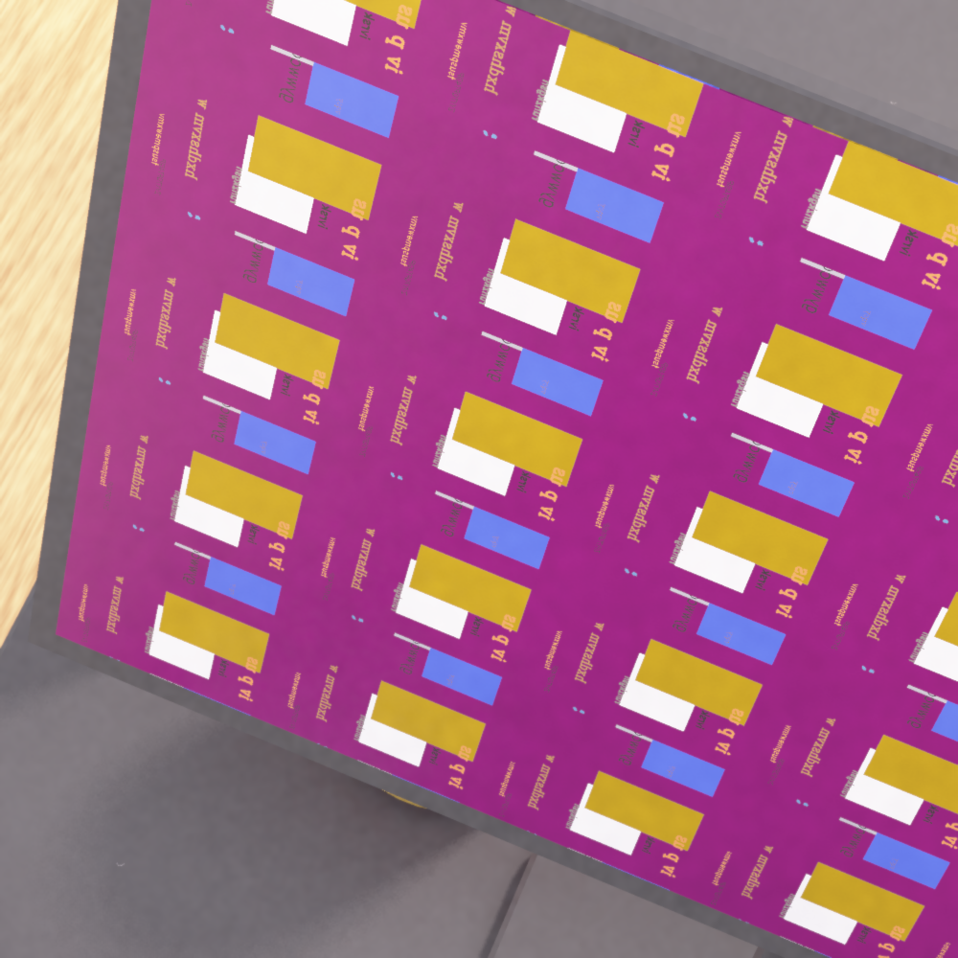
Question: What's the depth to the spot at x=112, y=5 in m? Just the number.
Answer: 2.632

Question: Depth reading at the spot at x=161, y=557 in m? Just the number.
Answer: 1.033

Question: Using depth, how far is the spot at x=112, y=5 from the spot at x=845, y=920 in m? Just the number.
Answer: 1.709

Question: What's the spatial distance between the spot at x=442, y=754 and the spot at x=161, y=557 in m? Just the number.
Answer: 0.108

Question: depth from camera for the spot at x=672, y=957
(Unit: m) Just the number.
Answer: 1.182

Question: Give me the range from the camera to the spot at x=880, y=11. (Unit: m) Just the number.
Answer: 1.505

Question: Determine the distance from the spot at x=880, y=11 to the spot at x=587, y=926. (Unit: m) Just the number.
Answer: 0.504

